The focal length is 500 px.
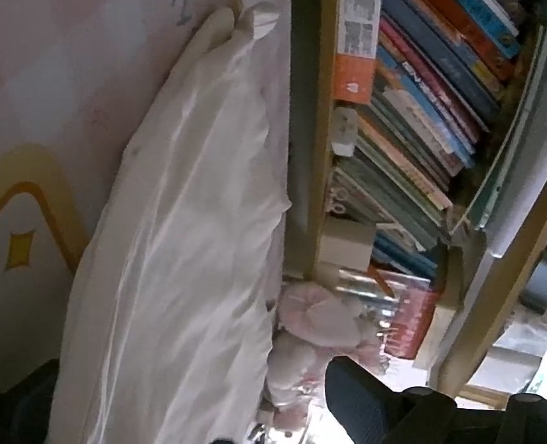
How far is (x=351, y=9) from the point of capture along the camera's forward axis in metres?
0.44

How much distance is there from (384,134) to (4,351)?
0.53m

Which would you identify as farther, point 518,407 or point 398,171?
point 398,171

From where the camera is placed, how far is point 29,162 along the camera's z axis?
0.13m

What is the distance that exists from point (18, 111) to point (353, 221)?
23.27 inches

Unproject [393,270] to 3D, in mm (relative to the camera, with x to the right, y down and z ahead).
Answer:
(183, 71, 735)

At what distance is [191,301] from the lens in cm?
26.6

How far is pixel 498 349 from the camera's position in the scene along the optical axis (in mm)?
672

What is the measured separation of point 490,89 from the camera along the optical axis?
20.19 inches

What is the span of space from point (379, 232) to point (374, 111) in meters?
0.19

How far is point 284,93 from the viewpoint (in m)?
0.45

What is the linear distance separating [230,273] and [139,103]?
0.16 meters

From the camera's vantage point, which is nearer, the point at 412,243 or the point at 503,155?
the point at 503,155

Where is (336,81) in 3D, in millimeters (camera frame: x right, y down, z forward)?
(68, -146, 501)

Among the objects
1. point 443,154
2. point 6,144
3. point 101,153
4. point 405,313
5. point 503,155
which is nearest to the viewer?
point 6,144

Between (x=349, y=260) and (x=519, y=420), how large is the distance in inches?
23.50

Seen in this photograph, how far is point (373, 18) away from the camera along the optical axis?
1.450 ft

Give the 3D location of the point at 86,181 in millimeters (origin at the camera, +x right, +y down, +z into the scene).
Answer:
(-65, -15, 163)

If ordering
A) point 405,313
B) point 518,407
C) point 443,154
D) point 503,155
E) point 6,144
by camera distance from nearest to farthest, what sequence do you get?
1. point 518,407
2. point 6,144
3. point 503,155
4. point 443,154
5. point 405,313

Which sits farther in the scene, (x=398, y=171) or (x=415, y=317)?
(x=415, y=317)

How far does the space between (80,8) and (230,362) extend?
0.33 m

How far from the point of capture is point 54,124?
13.8cm

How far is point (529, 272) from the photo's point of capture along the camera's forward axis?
0.57m
